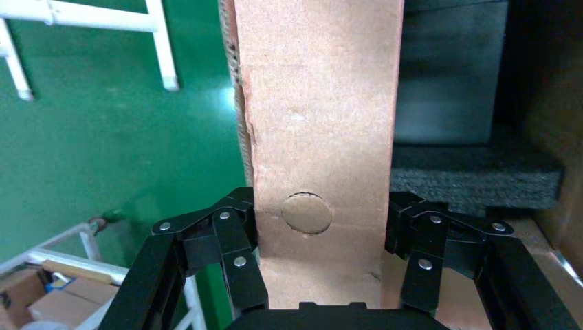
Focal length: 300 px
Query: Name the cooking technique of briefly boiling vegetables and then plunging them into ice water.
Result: Blanching.
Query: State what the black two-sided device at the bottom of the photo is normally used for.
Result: Gripping and holding things.
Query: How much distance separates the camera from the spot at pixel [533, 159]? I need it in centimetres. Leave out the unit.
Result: 33.5
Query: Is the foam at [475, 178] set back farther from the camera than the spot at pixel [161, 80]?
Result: nope
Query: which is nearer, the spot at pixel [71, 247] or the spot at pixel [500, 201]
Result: spot at pixel [500, 201]
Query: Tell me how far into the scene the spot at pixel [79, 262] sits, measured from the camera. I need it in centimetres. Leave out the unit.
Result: 125.8
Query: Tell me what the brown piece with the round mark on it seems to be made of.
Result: It seems to be made of corrugated cardboard.
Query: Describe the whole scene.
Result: A black gripper is closed around a brown cardboard piece with a circular mark on it. To the right, a dark flat-sided object and a piece of dark foam sit inside a brown box. On the left is a shiny green floor with white frame legs, and some boxes are in the lower left corner.
